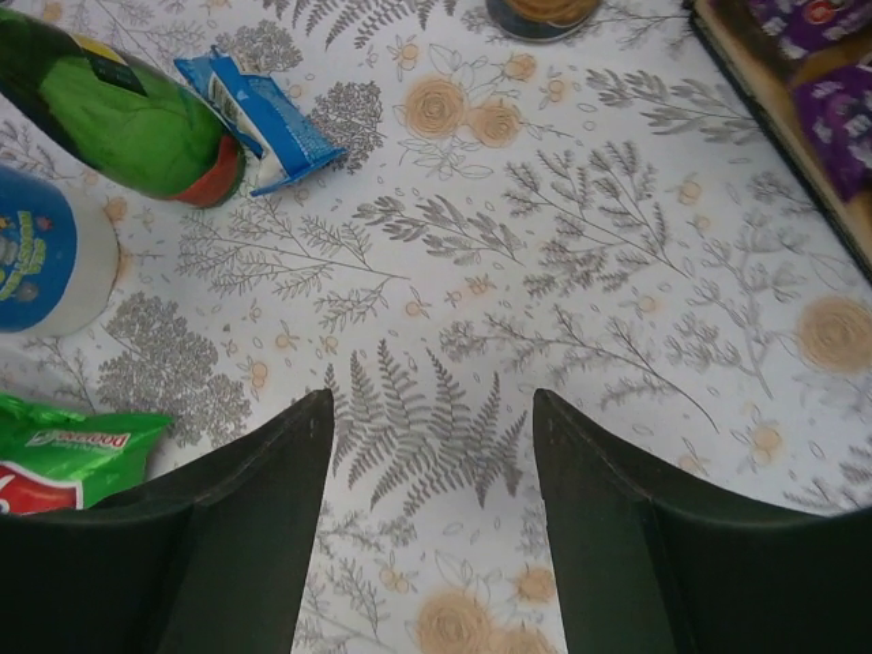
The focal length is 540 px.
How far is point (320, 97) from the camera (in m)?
0.353
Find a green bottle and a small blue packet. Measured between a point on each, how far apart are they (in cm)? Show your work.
Green bottle: pixel (131, 123), depth ≈ 26.9 cm
Small blue packet: pixel (289, 146), depth ≈ 32.1 cm
Gap across the image ≈ 6.7 cm
Depth gap = 32.1 - 26.9 = 5.2 cm
Distance = sqrt(gap across the image^2 + depth gap^2) = sqrt(6.7^2 + 5.2^2) = 8.5 cm
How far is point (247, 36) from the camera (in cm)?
36.9
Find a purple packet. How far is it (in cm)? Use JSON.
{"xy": [834, 105], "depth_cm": 25.1}
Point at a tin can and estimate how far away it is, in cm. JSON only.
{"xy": [540, 21], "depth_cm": 30.3}
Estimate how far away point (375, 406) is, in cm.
32.7
